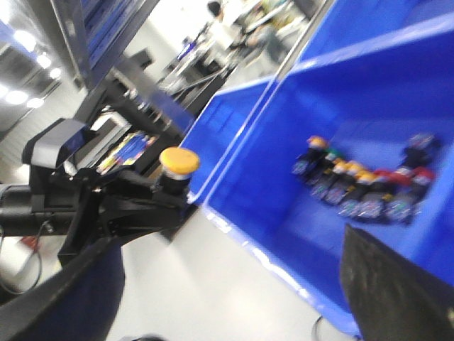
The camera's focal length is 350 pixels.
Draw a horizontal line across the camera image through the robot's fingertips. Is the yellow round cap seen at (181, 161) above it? Yes.
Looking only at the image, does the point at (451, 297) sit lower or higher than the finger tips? In the image, the point at (451, 297) appears lower than the finger tips.
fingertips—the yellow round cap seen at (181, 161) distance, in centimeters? I'd put it at 21.5 cm.
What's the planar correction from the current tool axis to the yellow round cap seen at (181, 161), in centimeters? You'd move 4.4 cm to the left and 4.2 cm down.
